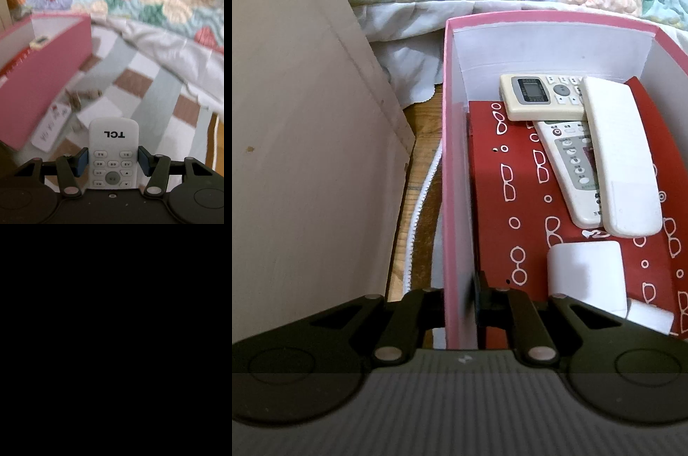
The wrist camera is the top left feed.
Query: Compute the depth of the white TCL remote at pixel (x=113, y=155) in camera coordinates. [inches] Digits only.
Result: 4.9
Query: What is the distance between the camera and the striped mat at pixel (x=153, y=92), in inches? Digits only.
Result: 10.6
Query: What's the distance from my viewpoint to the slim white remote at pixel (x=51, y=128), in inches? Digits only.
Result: 8.4
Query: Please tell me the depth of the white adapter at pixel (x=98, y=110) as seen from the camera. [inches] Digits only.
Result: 8.5
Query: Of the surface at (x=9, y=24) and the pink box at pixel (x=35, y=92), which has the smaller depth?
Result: pink box at pixel (x=35, y=92)
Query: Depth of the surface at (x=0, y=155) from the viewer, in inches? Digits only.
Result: 6.2
